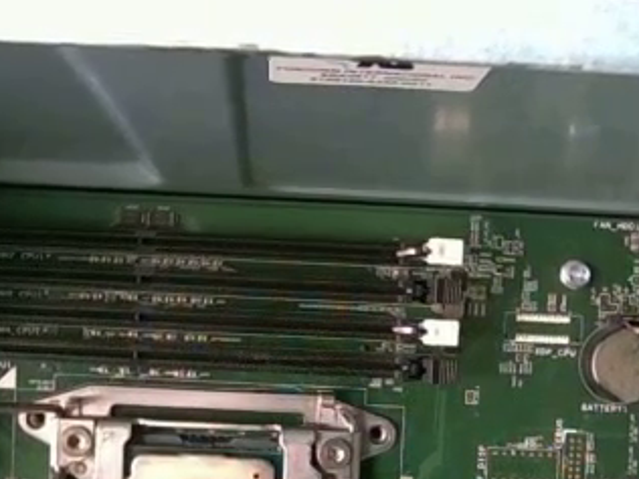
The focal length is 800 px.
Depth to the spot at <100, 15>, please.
3in.
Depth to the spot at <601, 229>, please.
9in.
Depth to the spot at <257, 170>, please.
7in.
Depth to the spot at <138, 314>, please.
8in.
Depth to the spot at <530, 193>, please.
8in.
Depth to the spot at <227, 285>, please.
9in.
